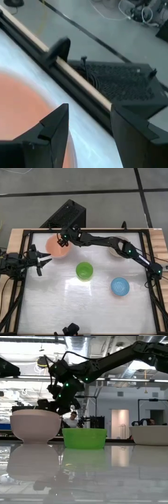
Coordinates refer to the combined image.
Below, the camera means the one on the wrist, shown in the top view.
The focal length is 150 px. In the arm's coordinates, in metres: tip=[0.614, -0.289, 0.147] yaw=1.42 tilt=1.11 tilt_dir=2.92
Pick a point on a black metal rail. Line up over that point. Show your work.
Black metal rail: pixel (63, 70)
Where the gripper would land: (66, 166)
Offset right in the image: about -0.017 m
Offset up in the image: about 0.170 m
Image right, in the arm's axes = (cos(yaw), sin(yaw)) = (cos(1.42), sin(1.42)) = (0.150, 0.989)
Image up, in the arm's axes = (-sin(yaw), cos(yaw)) = (-0.989, 0.150)
Move = offset right * image right + offset up * image up = -0.017 * (0.150, 0.989) + 0.170 * (-0.989, 0.150) = (-0.171, 0.009) m
New position = tip + move = (0.614, -0.289) + (-0.171, 0.009) = (0.443, -0.280) m
Length of the move = sqrt((-0.171)^2 + 0.009^2) = 0.171 m
Lined up before moving (within 0.02 m)? 0.171 >= 0.02, so no
